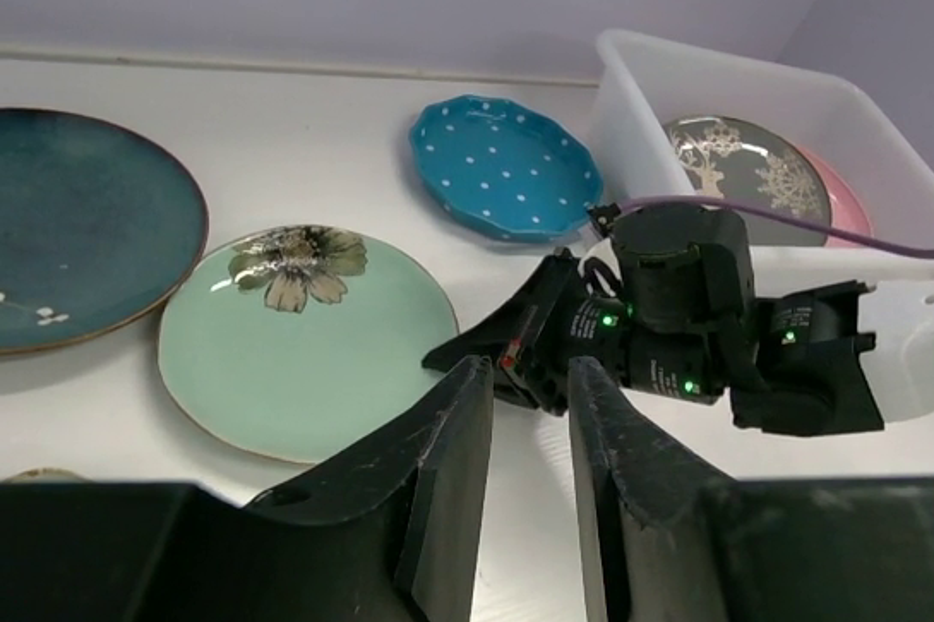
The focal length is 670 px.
**Question:** With 100 millimetres more along my pointing direction, would I still be short of the dark teal plate at (105, 220)? (yes/no)
**Answer:** yes

**Question:** lateral offset of the dark teal plate at (105, 220) from the gripper fingers? Use mm.
**Answer:** left: 303

